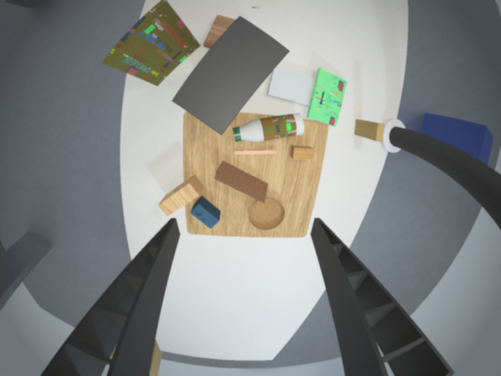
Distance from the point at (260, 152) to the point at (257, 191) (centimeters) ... 8
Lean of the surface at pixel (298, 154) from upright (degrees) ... 90
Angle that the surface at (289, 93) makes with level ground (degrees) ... 0
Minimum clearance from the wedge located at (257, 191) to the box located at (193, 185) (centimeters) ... 4
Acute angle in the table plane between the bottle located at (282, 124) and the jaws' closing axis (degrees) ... 11
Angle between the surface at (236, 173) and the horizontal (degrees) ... 59
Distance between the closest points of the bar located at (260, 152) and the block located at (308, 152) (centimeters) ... 3
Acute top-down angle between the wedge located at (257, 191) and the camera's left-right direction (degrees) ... 29
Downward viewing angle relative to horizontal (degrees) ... 67
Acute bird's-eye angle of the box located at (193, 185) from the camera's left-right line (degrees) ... 32
